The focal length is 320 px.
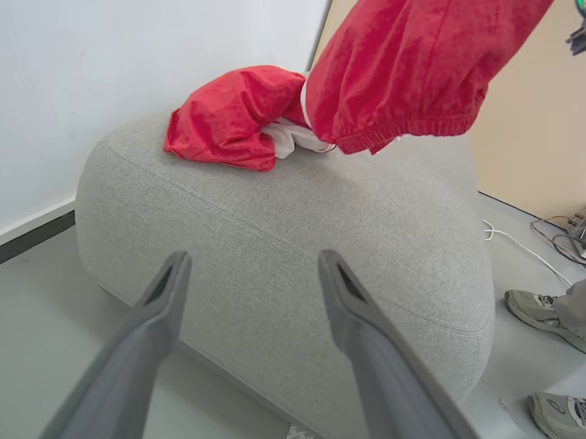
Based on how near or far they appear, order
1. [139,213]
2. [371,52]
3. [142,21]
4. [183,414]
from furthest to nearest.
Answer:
[142,21] > [183,414] > [139,213] > [371,52]

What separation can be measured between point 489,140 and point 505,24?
1.437m

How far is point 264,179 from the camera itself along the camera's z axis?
14.89 inches

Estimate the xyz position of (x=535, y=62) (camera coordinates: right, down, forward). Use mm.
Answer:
(889, -578, 1273)

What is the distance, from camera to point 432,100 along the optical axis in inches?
9.37

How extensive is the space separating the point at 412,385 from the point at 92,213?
0.436 metres

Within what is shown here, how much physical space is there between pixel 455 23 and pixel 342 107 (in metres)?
0.092

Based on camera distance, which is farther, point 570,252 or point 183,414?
point 570,252

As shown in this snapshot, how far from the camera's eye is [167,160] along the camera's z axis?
0.370m

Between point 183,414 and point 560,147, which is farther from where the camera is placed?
point 560,147

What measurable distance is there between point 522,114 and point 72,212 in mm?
1620

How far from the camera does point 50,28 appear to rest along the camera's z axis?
0.448m

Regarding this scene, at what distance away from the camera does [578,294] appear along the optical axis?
2.738ft

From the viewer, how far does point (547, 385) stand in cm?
75.4

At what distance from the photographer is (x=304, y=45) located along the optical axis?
1.378 meters

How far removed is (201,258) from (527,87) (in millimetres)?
1495

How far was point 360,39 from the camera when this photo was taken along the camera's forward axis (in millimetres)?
261

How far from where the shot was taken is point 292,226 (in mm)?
348

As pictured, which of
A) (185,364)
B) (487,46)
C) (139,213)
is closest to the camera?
(487,46)

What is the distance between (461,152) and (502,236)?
868 millimetres

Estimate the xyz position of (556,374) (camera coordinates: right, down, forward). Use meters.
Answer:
(0.626, 0.370, 0.790)

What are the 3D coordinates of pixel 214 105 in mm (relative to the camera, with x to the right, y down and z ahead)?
(-88, -129, 353)

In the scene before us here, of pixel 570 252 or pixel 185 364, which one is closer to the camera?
pixel 185 364
